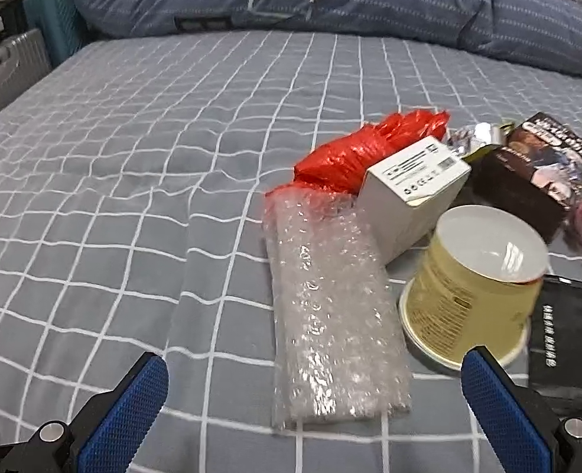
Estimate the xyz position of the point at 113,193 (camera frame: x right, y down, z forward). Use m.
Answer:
(-0.166, -0.042, 0.310)

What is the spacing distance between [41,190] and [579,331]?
0.499 m

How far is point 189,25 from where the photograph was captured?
76.7cm

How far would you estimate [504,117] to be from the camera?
1.391 feet

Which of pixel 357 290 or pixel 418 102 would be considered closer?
pixel 357 290

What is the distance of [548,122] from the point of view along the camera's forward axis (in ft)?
0.996

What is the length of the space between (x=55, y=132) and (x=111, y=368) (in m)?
0.411

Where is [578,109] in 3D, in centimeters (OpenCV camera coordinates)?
(53.9, -25.3, 50.0)

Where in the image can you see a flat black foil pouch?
[565,348]

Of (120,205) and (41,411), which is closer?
(41,411)

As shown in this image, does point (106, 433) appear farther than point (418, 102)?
No

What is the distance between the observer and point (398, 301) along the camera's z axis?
0.741 ft

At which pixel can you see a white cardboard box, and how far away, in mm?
(411, 194), 205 mm

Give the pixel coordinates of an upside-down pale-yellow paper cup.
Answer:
(475,282)

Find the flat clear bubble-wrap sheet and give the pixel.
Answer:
(328, 318)

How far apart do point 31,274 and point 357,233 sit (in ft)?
0.840

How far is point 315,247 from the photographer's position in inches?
8.52

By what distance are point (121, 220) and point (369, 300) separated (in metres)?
0.209

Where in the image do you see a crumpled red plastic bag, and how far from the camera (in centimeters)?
[370,146], 25.3 centimeters

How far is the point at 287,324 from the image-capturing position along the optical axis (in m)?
0.188

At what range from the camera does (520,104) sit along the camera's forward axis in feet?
1.589

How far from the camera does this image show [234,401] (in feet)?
0.569
